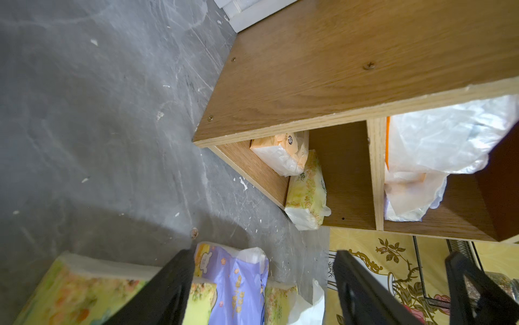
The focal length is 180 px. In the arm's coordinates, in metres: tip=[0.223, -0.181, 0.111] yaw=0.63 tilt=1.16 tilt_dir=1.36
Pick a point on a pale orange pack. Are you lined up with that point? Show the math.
Pale orange pack: at (283, 152)
Going straight down, the gripper lands at: (147, 236)
Gap right in the image ≈ 0.130 m
Gap up in the image ≈ 0.083 m
Image right, in the arm's axes = (cos(yaw), sin(yaw)) = (cos(0.63), sin(0.63)) = (0.808, 0.589)
Image up, in the arm's axes = (-sin(yaw), cos(yaw)) = (-0.589, 0.808)
Move = gap right · image right + gap up · image up = 0.130 · (0.808, 0.589) + 0.083 · (-0.589, 0.808) = (0.056, 0.144) m
New position = tip + move = (0.223, -0.181) + (0.056, 0.144) = (0.279, -0.037) m
Length of the move = √(0.056² + 0.144²) = 0.155 m
Lined up (within 0.02 m)? 0.155 ≥ 0.02, so no
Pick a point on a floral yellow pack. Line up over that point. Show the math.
Floral yellow pack: at (308, 191)
Going straight down, the gripper lands at: (147, 236)
Gap right in the image ≈ 0.229 m
Gap up in the image ≈ 0.036 m
Image right, in the arm's axes = (cos(yaw), sin(yaw)) = (cos(0.63), sin(0.63)) = (0.808, 0.589)
Image up, in the arm's axes = (-sin(yaw), cos(yaw)) = (-0.589, 0.808)
Move = gap right · image right + gap up · image up = 0.229 · (0.808, 0.589) + 0.036 · (-0.589, 0.808) = (0.164, 0.164) m
New position = tip + move = (0.223, -0.181) + (0.164, 0.164) = (0.387, -0.017) m
Length of the move = √(0.164² + 0.164²) = 0.232 m
Already lined up (within 0.02 m)? 0.232 ≥ 0.02, so no
